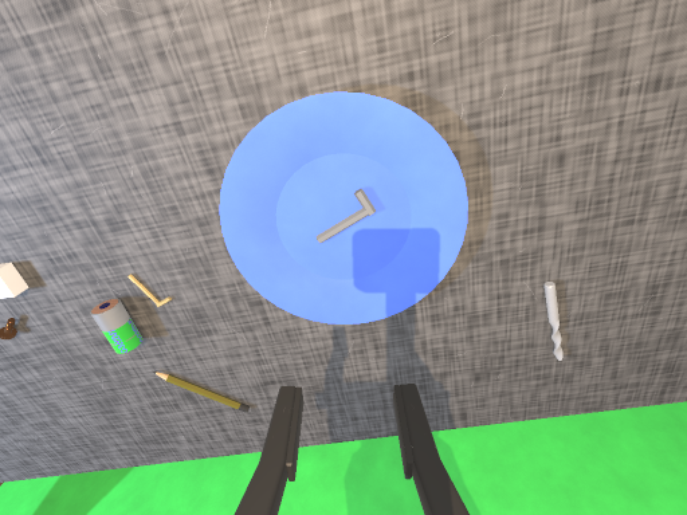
Please report the distance between the lens and the pencil at (203, 392). (Unit: centimetres) Digits only. -> 39.2
Please determine how far apart the bolt at (8, 330) and the battery at (117, 325) are. (Unit: centimetres) Digits only. -> 12.7
From the camera, how far is the bolt at (8, 330) (centimetres)? Digits only. -> 34.7
Looking at this photo, what's the depth of the battery at (117, 325) (centimetres)? Digits only. -> 32.6
What depth does the camera see the hex key at (352, 219) at (centimetres)? Digits only. -> 28.4
